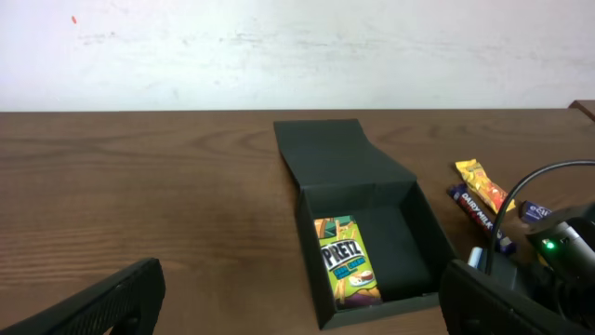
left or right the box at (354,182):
right
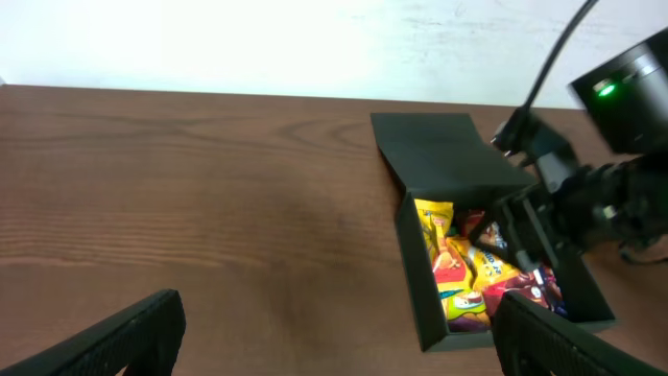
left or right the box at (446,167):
right
